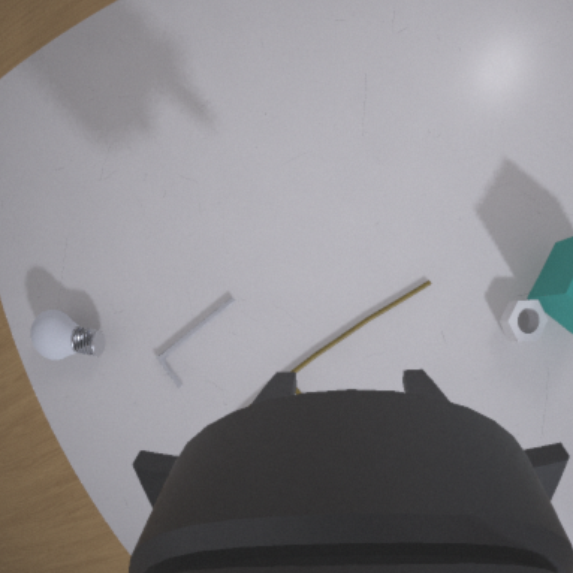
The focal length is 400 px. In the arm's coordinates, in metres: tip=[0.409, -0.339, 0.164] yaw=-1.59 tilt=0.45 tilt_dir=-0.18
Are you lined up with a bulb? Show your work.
Bulb: at (65, 337)
Going straight down, the gripper lands at: (335, 349)
Gap right in the image ≈ -0.164 m
Gap up in the image ≈ 0.002 m
Image right, in the arm's axes = (cos(yaw), sin(yaw)) = (cos(-1.59), sin(-1.59)) = (-0.019, -1.000)
Image up, in the arm's axes = (-sin(yaw), cos(yaw)) = (1.000, -0.019)
Move = gap right * image right + gap up * image up = -0.164 * (-0.019, -1.000) + 0.002 * (1.000, -0.019) = (0.005, 0.164) m
Target = tip + move = (0.409, -0.339) + (0.005, 0.164) = (0.414, -0.175) m
Distance to move = sqrt(0.005^2 + 0.164^2) = 0.164 m
Lined up (within 0.02 m)? 0.164 >= 0.02, so no
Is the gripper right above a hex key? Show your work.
Hex key: at (187, 337)
Going straight down, the gripper lands at: (335, 349)
Gap right in the image ≈ -0.089 m
Gap up in the image ≈ 0.006 m
Image right, in the arm's axes = (cos(yaw), sin(yaw)) = (cos(-1.59), sin(-1.59)) = (-0.019, -1.000)
Image up, in the arm's axes = (-sin(yaw), cos(yaw)) = (1.000, -0.019)
Move = gap right * image right + gap up * image up = -0.089 * (-0.019, -1.000) + 0.006 * (1.000, -0.019) = (0.008, 0.089) m
Target = tip + move = (0.409, -0.339) + (0.008, 0.089) = (0.417, -0.250) m
Distance to move = sqrt(0.008^2 + 0.089^2) = 0.089 m
Lined up (within 0.02 m)? 0.089 >= 0.02, so no
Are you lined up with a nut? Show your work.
Nut: at (533, 325)
Going straight down, the gripper lands at: (335, 349)
Gap right in the image ≈ 0.127 m
Gap up in the image ≈ 0.007 m
Image right, in the arm's axes = (cos(yaw), sin(yaw)) = (cos(-1.59), sin(-1.59)) = (-0.019, -1.000)
Image up, in the arm's axes = (-sin(yaw), cos(yaw)) = (1.000, -0.019)
Move = gap right * image right + gap up * image up = 0.127 * (-0.019, -1.000) + 0.007 * (1.000, -0.019) = (0.005, -0.127) m
Target = tip + move = (0.409, -0.339) + (0.005, -0.127) = (0.414, -0.466) m
Distance to move = sqrt(0.005^2 + (-0.127)^2) = 0.127 m
Lined up (within 0.02 m)? 0.127 >= 0.02, so no
